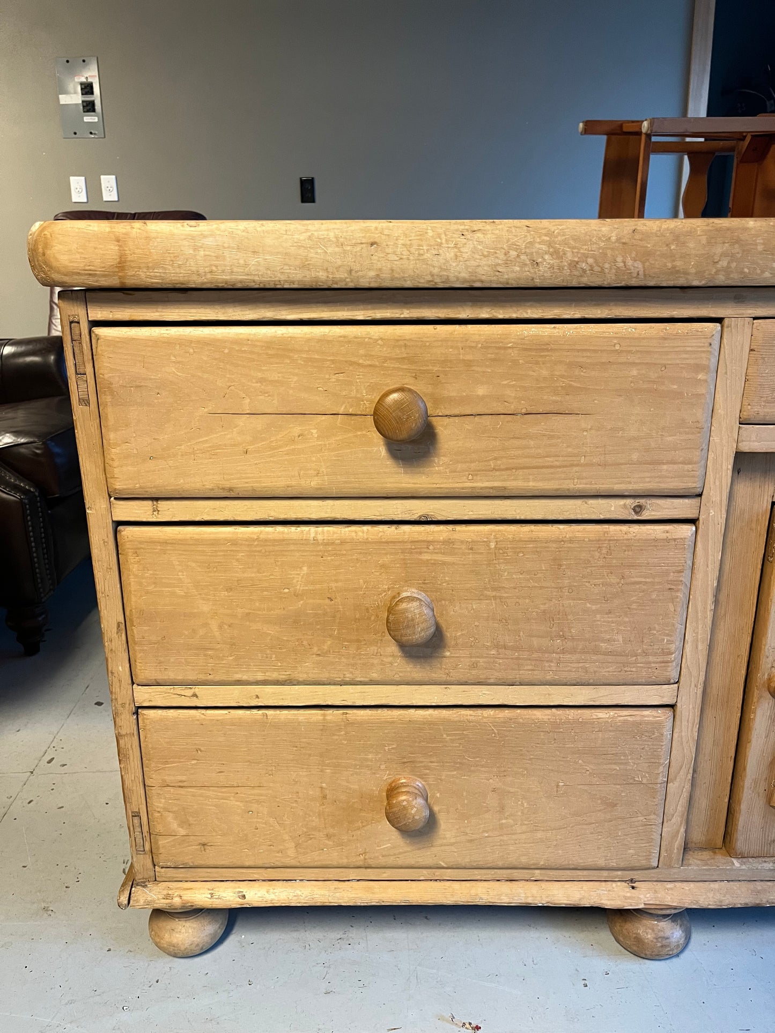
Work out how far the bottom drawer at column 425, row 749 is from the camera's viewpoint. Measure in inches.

47.3 in.

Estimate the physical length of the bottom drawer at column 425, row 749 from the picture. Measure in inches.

25.3 in, roughly.

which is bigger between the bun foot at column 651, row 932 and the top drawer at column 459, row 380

Looks like the top drawer.

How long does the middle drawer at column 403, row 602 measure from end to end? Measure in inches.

I'd put the middle drawer at column 403, row 602 at 25.8 in.

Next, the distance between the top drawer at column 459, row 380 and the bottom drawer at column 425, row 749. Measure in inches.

Approximately 18.0 in.

